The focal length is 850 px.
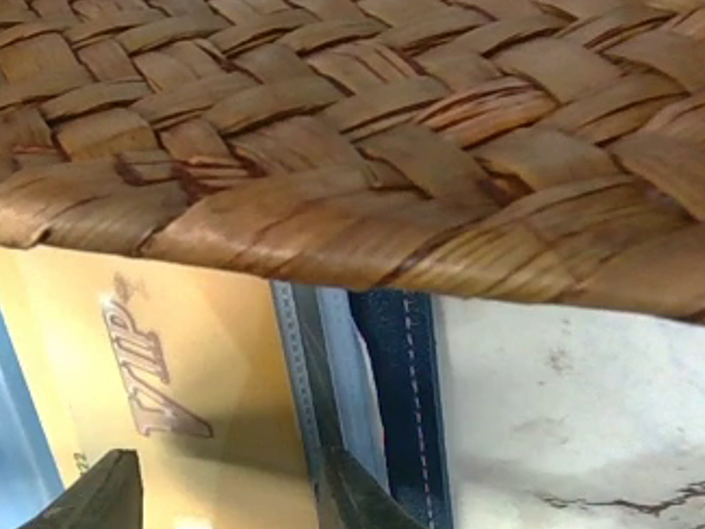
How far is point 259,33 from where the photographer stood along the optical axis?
0.093 m

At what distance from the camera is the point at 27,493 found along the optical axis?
17.5 cm

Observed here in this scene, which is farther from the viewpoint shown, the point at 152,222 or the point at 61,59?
the point at 61,59

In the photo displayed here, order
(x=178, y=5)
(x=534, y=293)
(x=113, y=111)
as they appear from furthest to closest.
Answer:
1. (x=178, y=5)
2. (x=113, y=111)
3. (x=534, y=293)

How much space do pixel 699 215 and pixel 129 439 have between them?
129 mm

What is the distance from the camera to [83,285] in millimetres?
146

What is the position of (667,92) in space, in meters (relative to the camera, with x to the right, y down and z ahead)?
(0.025, -0.013, 0.072)

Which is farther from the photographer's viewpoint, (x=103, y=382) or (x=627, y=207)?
(x=103, y=382)

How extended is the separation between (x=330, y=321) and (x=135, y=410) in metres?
0.044

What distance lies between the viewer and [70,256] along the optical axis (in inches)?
5.67

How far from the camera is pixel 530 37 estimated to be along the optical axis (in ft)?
0.282

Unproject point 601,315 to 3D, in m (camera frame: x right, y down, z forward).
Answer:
(0.038, 0.008, 0.134)

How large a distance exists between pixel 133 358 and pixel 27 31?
0.067 metres

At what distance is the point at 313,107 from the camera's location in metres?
0.076

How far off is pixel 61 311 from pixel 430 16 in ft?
0.294

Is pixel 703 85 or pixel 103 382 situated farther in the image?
pixel 103 382

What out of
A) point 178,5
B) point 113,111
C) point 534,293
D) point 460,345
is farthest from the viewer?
point 460,345

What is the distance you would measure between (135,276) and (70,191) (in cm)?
8.0

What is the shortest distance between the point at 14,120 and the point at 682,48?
2.32 inches

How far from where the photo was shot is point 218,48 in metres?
0.091

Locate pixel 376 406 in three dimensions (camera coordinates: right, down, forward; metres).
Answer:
(0.004, 0.025, 0.148)

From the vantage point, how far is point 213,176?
0.213ft

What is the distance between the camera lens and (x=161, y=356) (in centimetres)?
14.9
